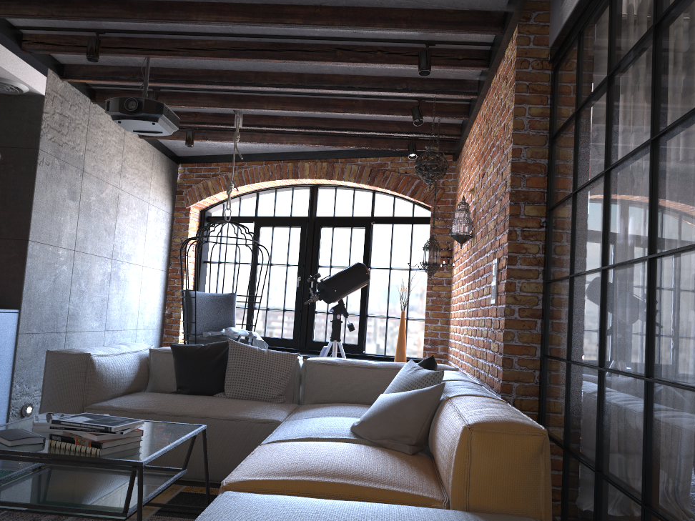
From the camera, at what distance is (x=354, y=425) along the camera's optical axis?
9.45ft

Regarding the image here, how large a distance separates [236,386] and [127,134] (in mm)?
3299

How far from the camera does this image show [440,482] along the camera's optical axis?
236 centimetres

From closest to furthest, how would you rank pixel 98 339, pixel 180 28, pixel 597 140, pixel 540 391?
pixel 597 140 → pixel 540 391 → pixel 180 28 → pixel 98 339

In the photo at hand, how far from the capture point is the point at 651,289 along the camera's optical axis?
196cm

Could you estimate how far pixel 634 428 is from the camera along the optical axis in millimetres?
2034

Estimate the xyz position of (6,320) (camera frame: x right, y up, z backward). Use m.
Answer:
(-2.34, -0.41, -4.35)

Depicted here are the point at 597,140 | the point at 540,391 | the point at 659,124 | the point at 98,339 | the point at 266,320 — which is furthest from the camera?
the point at 266,320

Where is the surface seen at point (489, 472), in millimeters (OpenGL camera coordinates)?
(453, -675, -2025)

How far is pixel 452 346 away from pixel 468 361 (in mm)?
1173

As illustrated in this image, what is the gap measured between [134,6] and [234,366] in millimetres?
2240

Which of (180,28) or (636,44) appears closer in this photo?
(636,44)

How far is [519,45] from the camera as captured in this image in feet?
11.2

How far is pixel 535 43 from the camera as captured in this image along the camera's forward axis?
3.42 m

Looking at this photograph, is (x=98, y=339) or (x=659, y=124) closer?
(x=659, y=124)

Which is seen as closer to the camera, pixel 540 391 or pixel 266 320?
pixel 540 391

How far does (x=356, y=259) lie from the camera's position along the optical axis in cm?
4528

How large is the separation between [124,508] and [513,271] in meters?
2.14

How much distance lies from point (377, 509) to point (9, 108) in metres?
4.23

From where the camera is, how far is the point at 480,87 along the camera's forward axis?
14.7 feet

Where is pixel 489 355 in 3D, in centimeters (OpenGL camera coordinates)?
(82, -55, -368)

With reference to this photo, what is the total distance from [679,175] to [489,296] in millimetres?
2073

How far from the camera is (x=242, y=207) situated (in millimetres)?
45375
